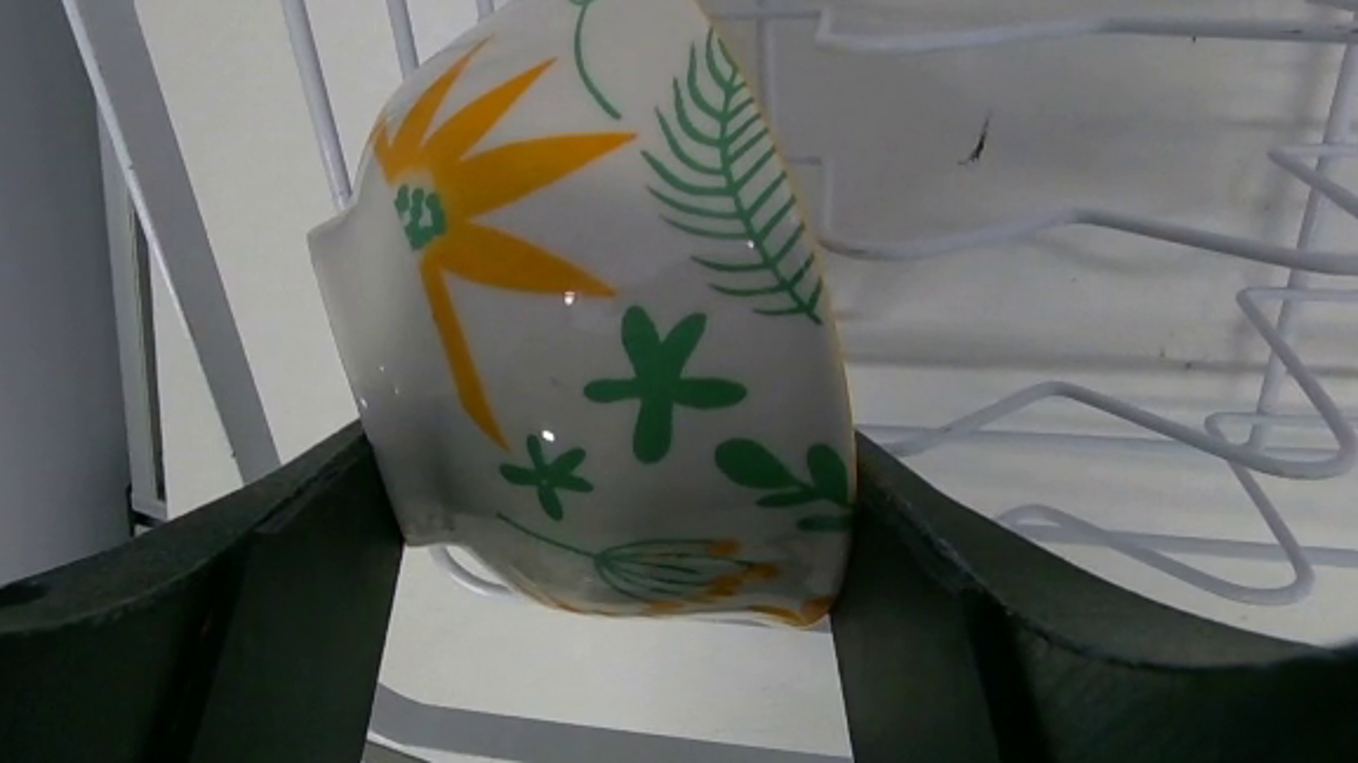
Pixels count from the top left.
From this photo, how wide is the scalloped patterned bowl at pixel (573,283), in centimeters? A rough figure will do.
roughly 6 centimeters
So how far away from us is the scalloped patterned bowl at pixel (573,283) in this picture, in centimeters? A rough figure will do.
11 centimeters.
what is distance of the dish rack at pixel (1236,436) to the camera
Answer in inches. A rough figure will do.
About 9 inches.
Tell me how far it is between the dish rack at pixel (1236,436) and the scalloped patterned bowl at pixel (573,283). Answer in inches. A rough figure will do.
The distance is about 8 inches.
